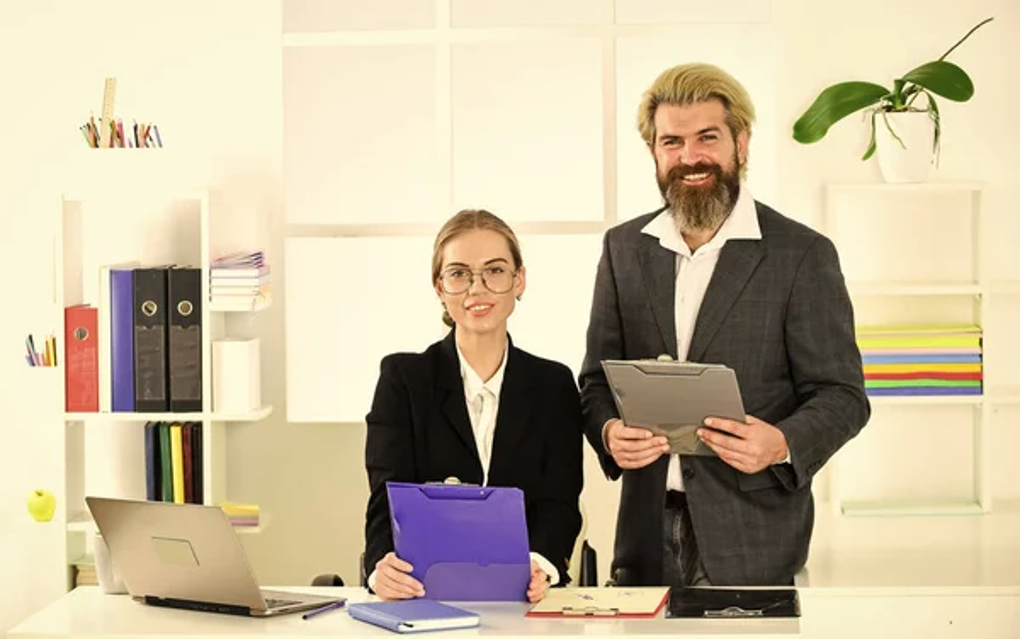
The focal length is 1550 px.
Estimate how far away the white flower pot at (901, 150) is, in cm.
475.4
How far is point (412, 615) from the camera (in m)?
3.002
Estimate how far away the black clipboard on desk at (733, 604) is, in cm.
312.5
